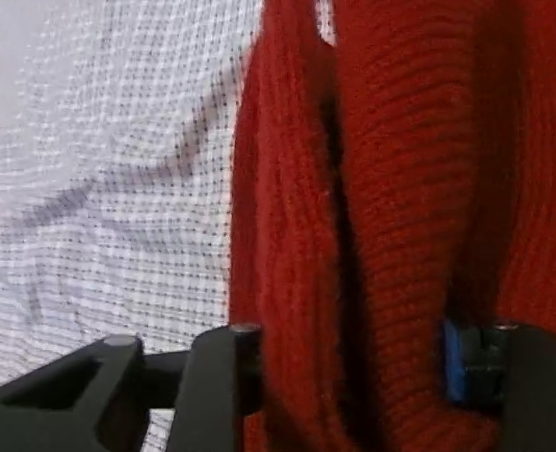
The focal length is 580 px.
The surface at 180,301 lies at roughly 32.6 cm from the camera.
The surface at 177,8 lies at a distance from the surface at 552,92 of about 26.3 cm.
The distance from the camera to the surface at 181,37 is 35.3 cm.
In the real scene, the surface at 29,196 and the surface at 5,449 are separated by 41.6 cm, point to point.
